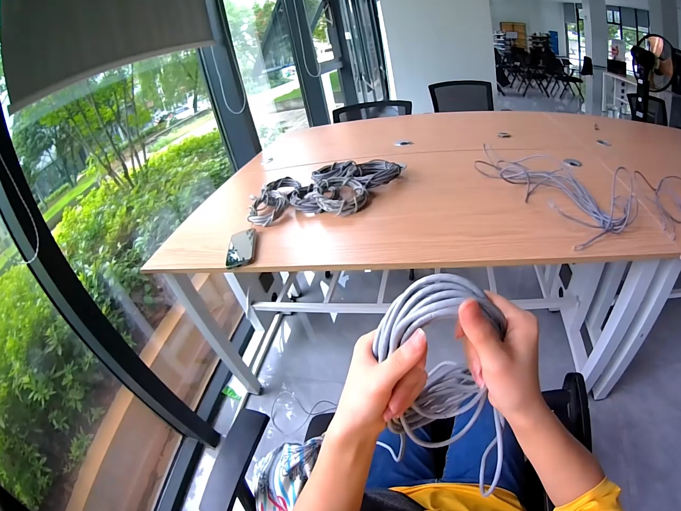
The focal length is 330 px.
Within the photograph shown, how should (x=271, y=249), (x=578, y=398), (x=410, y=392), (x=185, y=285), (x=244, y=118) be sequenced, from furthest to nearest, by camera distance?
(x=244, y=118) > (x=185, y=285) > (x=271, y=249) > (x=578, y=398) > (x=410, y=392)

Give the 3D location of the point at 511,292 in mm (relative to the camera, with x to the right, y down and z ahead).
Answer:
(1088, 238, 1890)

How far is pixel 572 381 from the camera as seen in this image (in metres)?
0.452

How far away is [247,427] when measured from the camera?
1.663 feet

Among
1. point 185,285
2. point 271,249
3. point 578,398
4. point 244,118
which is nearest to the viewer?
point 578,398

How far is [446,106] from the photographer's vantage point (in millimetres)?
2102

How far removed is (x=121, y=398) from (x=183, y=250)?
2.629 feet

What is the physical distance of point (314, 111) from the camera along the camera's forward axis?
2496mm

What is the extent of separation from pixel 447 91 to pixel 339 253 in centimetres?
198.8

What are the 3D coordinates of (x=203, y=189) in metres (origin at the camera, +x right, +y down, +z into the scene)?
(-0.851, -0.405, 1.876)

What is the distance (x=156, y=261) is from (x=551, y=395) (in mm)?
1011

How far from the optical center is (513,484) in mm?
391

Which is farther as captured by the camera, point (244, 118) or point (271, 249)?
point (244, 118)

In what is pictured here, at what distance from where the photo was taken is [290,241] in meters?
0.764

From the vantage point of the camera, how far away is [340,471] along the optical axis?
257mm

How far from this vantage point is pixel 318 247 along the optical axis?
2.351 ft

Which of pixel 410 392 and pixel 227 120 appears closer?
pixel 410 392

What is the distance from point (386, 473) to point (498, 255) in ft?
1.515

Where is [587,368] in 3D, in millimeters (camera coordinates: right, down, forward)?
(820, 383, 821)

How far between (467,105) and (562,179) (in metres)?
1.701

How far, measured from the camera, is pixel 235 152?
153.8cm

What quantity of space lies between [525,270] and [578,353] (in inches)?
38.74
